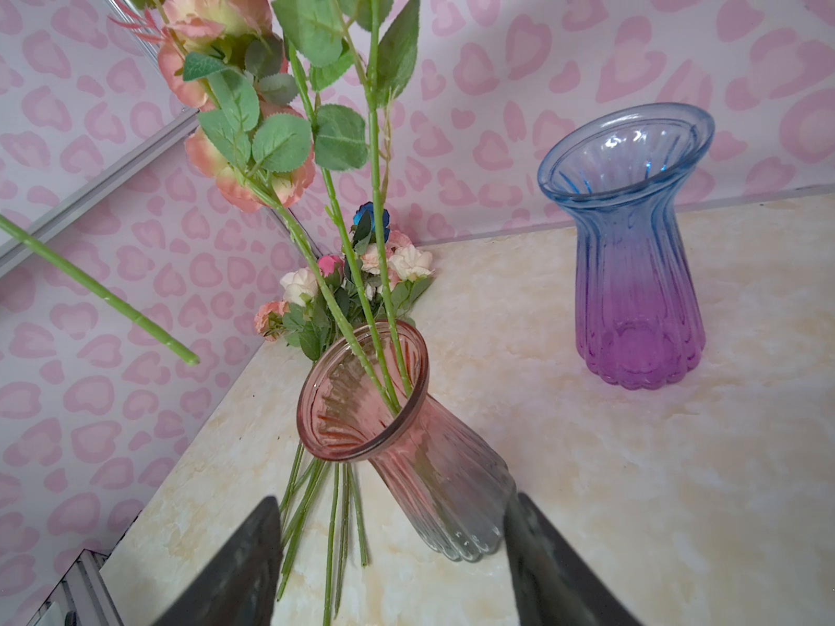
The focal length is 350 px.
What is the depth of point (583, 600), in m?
0.060
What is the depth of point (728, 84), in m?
0.377
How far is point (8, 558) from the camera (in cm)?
55.9
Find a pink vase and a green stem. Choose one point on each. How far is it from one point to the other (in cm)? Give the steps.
Pink vase: at (448, 479), depth ≈ 26.2 cm
Green stem: at (374, 124), depth ≈ 18.6 cm
Gap in the image plane ≈ 21.5 cm
Depth gap = 26.2 − 18.6 = 7.6 cm
Straight-line distance = √(gap in the image plane² + depth gap²) = √(21.5² + 7.6²) = 22.8 cm
